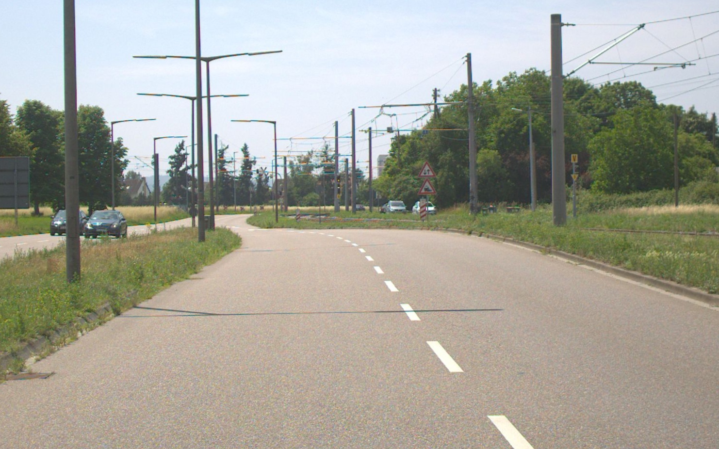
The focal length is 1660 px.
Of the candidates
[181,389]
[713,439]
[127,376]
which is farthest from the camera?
[127,376]

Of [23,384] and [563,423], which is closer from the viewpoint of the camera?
[563,423]

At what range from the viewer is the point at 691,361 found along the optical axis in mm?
14950

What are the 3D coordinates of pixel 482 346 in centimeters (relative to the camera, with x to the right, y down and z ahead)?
(122, 121, 1648)

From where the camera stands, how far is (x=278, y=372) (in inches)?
561

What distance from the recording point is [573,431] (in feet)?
35.0

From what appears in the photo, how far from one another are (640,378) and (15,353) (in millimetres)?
5443

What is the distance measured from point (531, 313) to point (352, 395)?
8360mm

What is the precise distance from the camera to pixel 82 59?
83.8 feet

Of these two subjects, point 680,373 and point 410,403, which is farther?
point 680,373

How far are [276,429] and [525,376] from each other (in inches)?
148

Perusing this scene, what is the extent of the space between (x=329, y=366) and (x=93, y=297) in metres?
7.44

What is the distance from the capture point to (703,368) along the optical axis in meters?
14.4

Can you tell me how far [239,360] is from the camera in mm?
15371

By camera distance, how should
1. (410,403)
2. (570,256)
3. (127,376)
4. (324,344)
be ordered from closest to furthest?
1. (410,403)
2. (127,376)
3. (324,344)
4. (570,256)

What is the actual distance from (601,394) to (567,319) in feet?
23.7

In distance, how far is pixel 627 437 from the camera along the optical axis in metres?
10.4

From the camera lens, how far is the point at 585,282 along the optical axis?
26.6 metres

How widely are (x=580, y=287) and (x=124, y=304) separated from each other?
7100 millimetres

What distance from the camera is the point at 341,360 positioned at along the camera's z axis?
15225 mm

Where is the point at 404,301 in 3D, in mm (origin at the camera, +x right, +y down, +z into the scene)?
(625, 1073, 23301)

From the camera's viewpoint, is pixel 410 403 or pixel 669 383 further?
pixel 669 383

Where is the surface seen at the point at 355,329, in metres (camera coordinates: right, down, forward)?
(-0.05, 1.18, 18.67)
